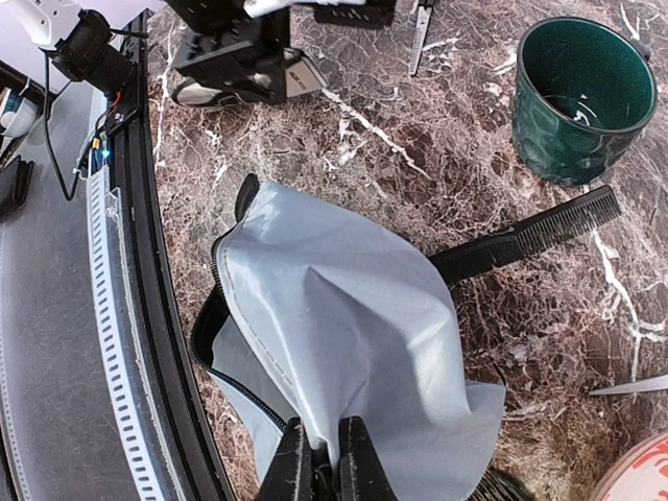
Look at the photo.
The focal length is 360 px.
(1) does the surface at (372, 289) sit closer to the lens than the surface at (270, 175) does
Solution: yes
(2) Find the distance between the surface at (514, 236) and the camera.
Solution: Roughly 8.6 inches from the viewpoint.
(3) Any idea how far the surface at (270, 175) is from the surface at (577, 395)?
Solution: Around 11.4 inches.
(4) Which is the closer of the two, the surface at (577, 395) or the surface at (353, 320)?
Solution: The surface at (353, 320) is nearer the lens.
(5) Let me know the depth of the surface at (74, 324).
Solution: The depth is 14.1 inches.
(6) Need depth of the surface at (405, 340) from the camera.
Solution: The surface at (405, 340) sits about 4.0 inches away.
